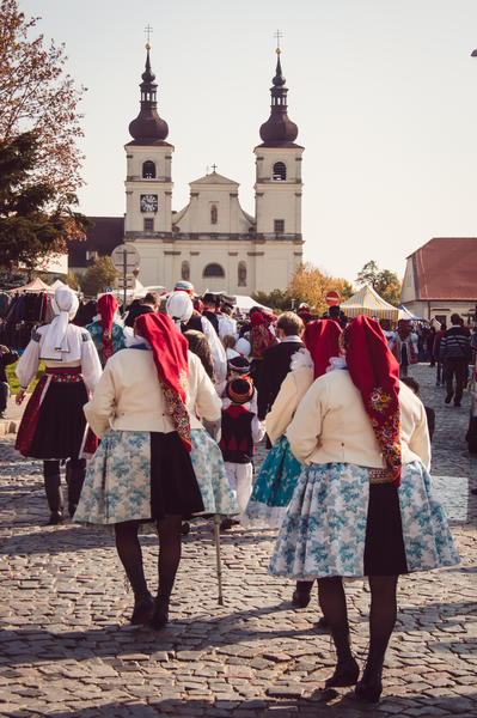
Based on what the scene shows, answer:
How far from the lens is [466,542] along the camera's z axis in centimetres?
705

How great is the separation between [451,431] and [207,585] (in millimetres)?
10136

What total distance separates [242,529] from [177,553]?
271cm

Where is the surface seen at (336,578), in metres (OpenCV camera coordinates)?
(0.45, 1.01, 3.98)

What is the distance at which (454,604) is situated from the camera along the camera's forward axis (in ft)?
17.5

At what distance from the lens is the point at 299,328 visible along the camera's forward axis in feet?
25.1

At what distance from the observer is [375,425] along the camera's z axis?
3.91 metres

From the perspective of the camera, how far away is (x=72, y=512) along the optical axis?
7.84 meters

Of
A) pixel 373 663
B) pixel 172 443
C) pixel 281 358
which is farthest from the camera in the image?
pixel 281 358

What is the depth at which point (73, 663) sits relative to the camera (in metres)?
4.35

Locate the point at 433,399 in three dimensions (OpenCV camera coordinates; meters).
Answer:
(4.82, 0.99, 21.47)

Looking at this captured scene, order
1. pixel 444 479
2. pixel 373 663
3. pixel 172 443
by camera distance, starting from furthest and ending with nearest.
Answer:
pixel 444 479
pixel 172 443
pixel 373 663

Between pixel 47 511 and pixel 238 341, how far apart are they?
7.09 metres

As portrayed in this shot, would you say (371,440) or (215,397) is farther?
(215,397)

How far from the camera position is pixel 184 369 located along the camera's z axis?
5.00 metres

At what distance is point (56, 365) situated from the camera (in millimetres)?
7539

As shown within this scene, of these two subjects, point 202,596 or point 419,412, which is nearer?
point 419,412

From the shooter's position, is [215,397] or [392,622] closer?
[392,622]

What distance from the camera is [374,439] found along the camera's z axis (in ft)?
13.0

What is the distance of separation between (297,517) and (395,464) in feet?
1.79

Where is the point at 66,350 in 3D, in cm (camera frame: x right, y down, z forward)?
(-146, -8, 737)

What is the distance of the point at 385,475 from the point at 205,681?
132 cm

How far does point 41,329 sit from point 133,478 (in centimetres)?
320
